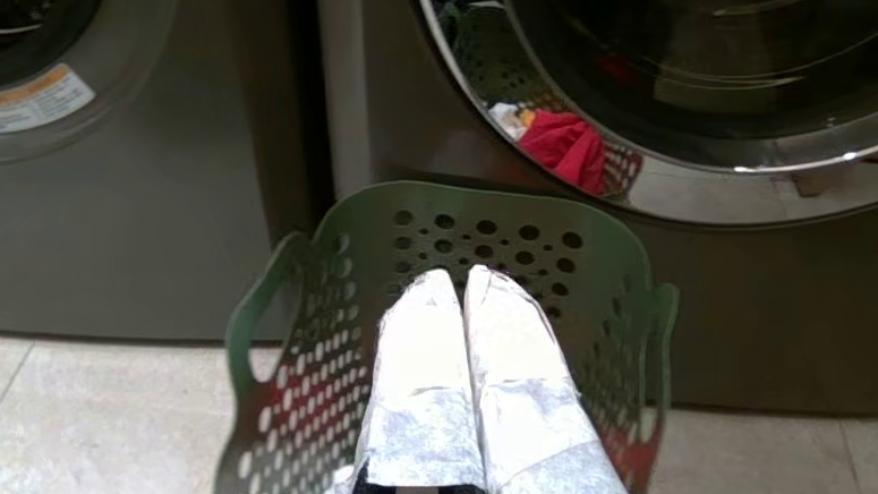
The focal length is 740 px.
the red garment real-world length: 7 centimetres
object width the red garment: 5 centimetres
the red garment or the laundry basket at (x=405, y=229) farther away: the laundry basket
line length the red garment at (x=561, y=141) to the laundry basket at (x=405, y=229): 17 centimetres
